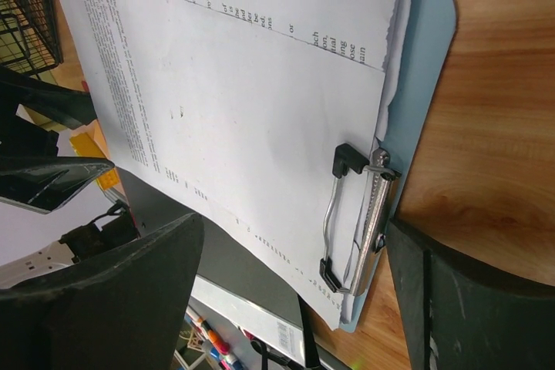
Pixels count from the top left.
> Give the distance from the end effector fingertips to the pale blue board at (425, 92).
3.1 in
